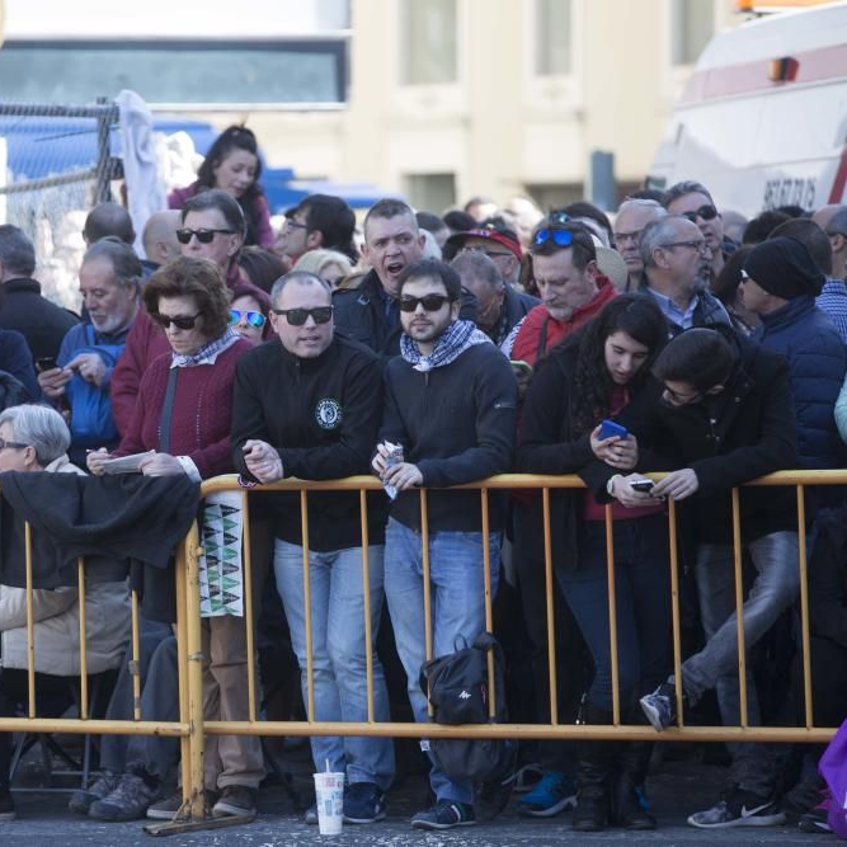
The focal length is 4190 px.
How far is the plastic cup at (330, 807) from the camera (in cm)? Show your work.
Edges: (328, 771), (333, 835)
Real size ≈ 21.9 cm
Apparent size = √((333 − 328)² + (835 − 771)²) = 64 px
Depth = focal length × real size ÷ apparent size = 4190 × 21.9 ÷ 64 = 1433.8 cm
